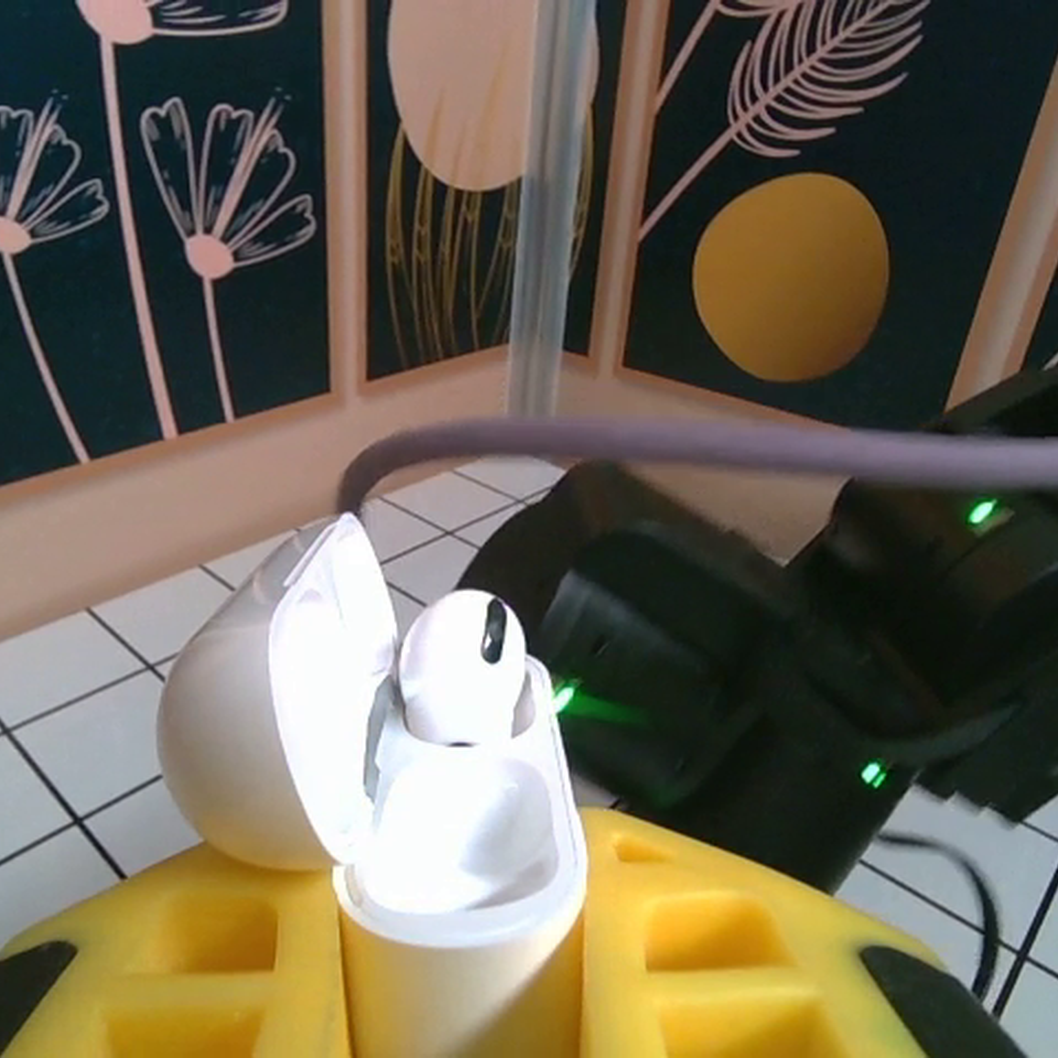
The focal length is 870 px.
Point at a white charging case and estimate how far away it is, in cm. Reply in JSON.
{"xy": [452, 847], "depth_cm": 8.0}
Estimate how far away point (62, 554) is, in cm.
65.4
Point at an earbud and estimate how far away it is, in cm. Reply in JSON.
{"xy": [461, 666], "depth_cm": 10.0}
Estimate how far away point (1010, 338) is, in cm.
66.4
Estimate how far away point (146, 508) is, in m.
0.693
